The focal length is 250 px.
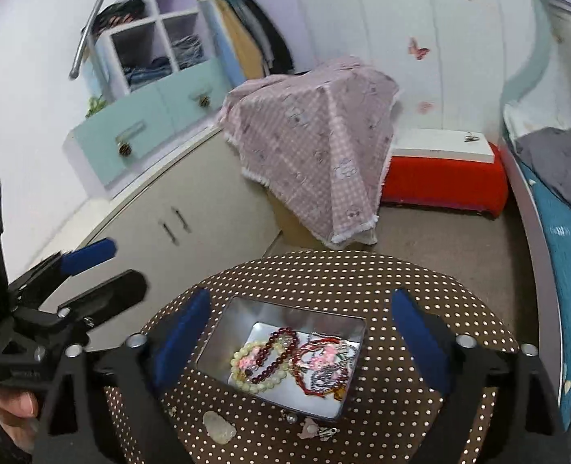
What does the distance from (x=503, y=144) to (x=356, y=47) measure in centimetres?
99.1

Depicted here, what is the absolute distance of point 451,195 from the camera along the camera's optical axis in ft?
3.591

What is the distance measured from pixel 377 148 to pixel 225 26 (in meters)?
0.938

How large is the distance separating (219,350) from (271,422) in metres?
0.094

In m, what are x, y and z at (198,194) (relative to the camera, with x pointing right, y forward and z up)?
(-0.331, 0.903, 0.139)

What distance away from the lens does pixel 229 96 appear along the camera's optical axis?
3.064 ft

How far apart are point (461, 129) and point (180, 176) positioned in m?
1.475

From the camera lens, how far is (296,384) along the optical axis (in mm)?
229

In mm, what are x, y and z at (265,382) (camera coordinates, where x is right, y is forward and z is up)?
(-24, 237, -164)

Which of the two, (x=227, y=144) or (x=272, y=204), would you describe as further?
(x=272, y=204)

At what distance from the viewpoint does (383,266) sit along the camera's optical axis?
304 millimetres

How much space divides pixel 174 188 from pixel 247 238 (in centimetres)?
46.0

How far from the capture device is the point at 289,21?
105.6 cm

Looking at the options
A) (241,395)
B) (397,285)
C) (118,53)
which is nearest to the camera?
(241,395)

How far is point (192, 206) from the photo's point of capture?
2.917ft

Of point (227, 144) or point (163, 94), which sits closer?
point (163, 94)

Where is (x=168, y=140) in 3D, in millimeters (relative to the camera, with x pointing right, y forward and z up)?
(-455, 848, 346)

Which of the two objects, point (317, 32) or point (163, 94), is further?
point (317, 32)

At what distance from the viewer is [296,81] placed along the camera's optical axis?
93.8 cm

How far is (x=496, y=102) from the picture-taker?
865 millimetres

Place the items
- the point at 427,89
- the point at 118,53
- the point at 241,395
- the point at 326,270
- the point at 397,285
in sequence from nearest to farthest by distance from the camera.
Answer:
the point at 241,395 → the point at 397,285 → the point at 326,270 → the point at 118,53 → the point at 427,89

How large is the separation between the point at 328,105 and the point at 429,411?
82.1cm

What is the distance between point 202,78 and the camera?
892mm
